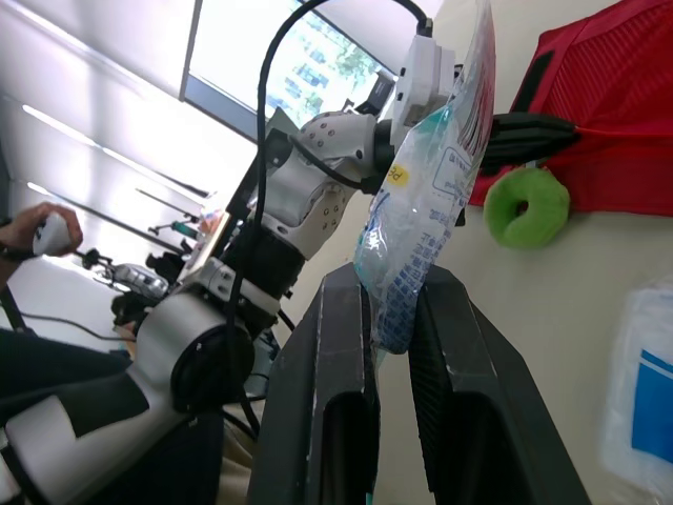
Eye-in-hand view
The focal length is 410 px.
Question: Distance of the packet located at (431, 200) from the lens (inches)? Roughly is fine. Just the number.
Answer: 3

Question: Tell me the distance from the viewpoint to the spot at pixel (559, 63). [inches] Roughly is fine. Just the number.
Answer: 13

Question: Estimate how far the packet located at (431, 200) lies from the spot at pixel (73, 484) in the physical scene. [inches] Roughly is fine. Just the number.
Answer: 12

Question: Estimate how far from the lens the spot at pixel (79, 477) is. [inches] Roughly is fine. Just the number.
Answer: 10

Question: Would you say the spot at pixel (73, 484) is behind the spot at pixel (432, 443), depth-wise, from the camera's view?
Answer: Yes.

